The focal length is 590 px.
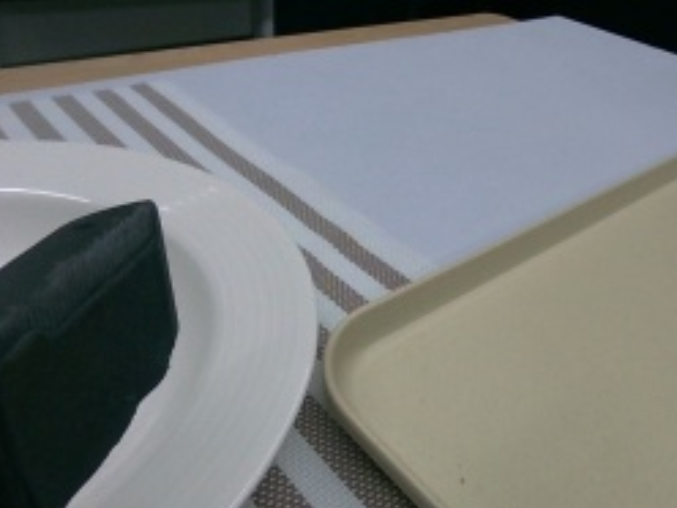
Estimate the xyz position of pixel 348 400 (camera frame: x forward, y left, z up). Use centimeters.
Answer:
(19.3, -0.4, -4.7)

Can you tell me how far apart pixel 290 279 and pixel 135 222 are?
11.0 cm

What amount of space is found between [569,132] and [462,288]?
21.9 cm

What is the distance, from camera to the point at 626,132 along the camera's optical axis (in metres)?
0.409

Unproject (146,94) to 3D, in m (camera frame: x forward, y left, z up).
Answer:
(0.393, 0.120, 0.101)

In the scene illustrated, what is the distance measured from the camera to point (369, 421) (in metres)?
0.187

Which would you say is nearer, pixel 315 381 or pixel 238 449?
pixel 238 449

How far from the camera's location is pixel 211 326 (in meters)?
0.185

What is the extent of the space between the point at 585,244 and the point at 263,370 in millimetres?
185

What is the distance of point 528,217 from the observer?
0.993 feet

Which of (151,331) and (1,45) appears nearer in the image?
(151,331)

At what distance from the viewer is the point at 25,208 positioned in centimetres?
24.1

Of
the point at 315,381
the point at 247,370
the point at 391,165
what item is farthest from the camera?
the point at 391,165

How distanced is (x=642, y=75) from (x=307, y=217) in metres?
0.425

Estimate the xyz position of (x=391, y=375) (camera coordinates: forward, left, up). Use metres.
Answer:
(0.205, -0.019, -0.042)

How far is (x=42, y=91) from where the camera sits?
388 millimetres

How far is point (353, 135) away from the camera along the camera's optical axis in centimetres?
36.7

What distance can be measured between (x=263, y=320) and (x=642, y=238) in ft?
0.679

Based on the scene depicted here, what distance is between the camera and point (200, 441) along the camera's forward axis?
0.491 feet

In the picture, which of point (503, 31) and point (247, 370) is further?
point (503, 31)

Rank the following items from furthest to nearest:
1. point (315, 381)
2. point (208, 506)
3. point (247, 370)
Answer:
point (315, 381) > point (247, 370) > point (208, 506)

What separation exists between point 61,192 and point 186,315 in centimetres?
8.5

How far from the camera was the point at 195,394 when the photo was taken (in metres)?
0.165
